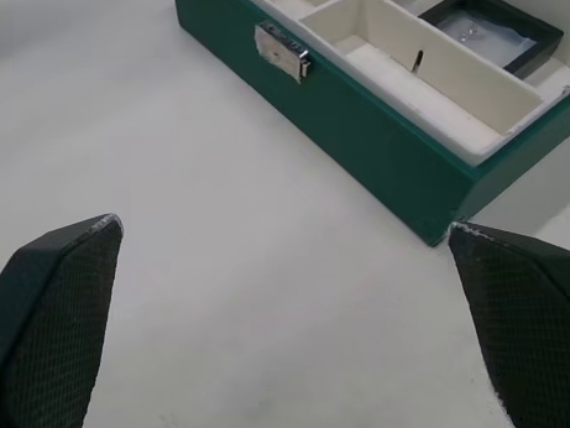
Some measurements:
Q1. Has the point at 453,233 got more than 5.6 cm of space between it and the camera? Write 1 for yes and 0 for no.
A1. 1

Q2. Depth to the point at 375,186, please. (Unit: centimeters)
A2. 24.4

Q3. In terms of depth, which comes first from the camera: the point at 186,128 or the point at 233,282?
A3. point at 233,282

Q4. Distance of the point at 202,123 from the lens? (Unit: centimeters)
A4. 27.2

